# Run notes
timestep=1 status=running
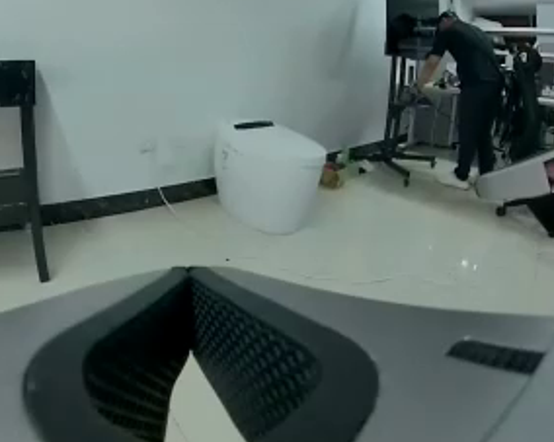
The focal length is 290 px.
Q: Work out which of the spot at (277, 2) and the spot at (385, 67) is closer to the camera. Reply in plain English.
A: Should be the spot at (277, 2).
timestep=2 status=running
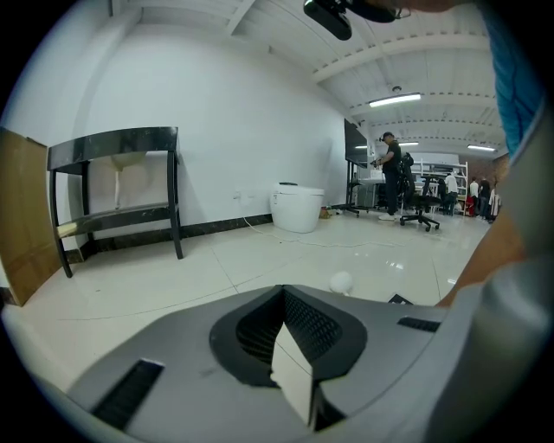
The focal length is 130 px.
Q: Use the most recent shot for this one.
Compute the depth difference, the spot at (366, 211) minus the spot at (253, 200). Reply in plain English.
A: by 1.10 m
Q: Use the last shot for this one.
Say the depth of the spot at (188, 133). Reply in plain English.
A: That's 1.01 m.
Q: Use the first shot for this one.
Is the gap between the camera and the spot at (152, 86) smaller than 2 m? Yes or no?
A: yes
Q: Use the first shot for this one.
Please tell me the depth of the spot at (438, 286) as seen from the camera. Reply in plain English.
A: That's 1.37 m.
